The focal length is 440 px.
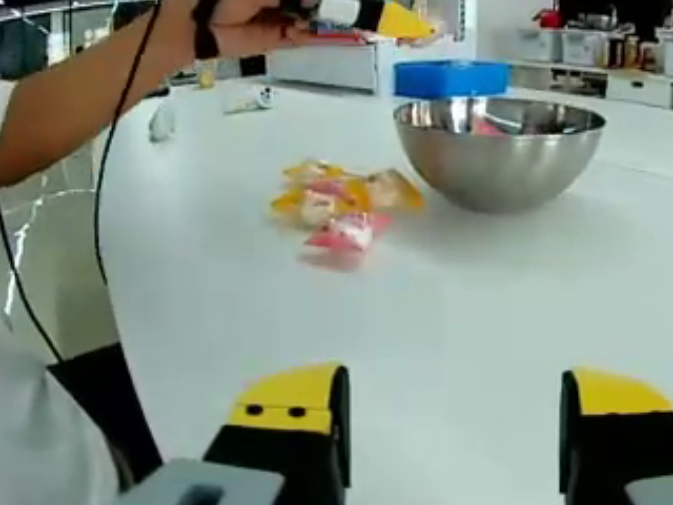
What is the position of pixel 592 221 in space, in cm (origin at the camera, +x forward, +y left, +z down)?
(35.3, -22.8, -2.1)

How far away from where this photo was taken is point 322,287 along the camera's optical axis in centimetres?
30.9

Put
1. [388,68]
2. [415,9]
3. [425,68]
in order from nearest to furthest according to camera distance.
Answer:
[425,68]
[388,68]
[415,9]

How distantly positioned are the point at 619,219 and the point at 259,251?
320 mm

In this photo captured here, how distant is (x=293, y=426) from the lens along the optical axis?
8.8 cm

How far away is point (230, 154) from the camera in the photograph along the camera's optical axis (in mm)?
650

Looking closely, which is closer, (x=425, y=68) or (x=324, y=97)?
(x=425, y=68)

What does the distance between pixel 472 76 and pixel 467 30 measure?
295 millimetres

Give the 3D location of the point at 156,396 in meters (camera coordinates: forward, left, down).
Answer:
(0.218, 0.100, 0.080)

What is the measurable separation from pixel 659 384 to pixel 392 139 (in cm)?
57.0

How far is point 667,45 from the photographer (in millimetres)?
1627

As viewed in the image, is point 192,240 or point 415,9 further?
point 415,9

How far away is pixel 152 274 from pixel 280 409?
0.276 meters

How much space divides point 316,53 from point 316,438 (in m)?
1.377

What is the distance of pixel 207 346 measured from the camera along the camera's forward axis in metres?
0.256

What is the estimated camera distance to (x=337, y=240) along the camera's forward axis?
1.094 ft

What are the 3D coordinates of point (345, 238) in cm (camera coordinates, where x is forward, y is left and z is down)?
(33.6, -0.7, -1.0)

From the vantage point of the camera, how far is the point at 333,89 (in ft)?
4.287

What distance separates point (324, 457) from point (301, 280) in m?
0.242

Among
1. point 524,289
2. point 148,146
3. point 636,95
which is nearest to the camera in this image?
point 524,289

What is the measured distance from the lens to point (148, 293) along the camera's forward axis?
0.310m

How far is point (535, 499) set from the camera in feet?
0.471

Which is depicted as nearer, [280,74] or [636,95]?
[280,74]
